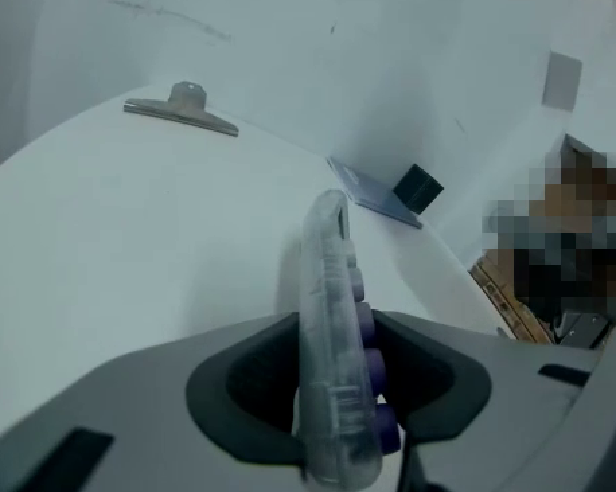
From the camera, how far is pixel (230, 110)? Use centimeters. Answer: 38.3
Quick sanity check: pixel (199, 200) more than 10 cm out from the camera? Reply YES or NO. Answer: YES
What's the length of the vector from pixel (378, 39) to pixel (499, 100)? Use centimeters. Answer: 55.5
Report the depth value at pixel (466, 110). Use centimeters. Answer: 44.7
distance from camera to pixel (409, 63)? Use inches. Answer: 13.4
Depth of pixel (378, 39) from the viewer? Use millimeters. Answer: 296
